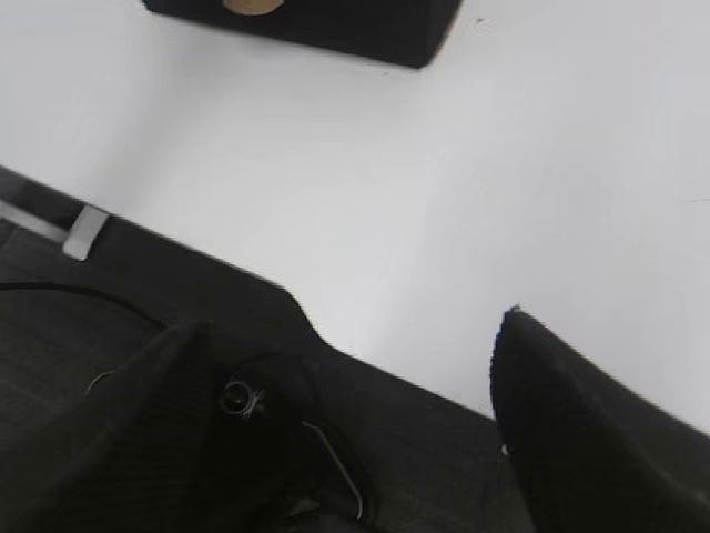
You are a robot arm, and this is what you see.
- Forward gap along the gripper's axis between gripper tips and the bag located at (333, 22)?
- 0.299 metres
